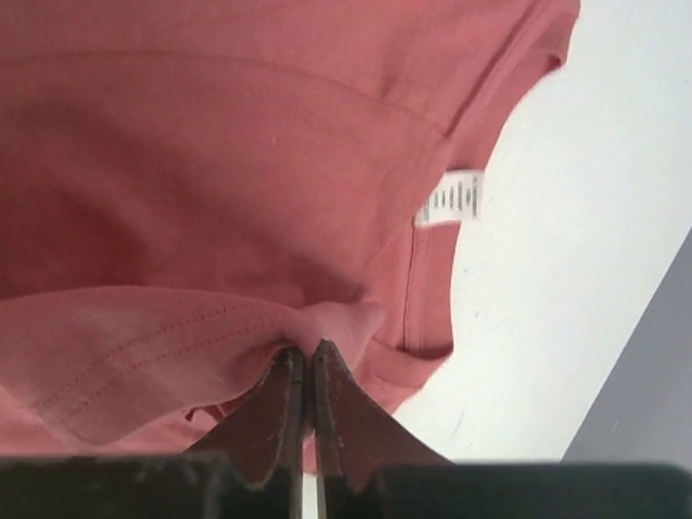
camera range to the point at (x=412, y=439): 0.078 m
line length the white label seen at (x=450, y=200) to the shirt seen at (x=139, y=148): 0.148 m
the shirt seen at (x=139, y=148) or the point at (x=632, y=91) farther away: the point at (x=632, y=91)
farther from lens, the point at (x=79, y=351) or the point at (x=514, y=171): the point at (x=514, y=171)
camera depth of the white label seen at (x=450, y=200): 0.280 m
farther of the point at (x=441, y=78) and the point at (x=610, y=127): the point at (x=610, y=127)
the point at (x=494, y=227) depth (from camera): 0.321 m
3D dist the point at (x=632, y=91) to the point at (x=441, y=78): 0.157 m
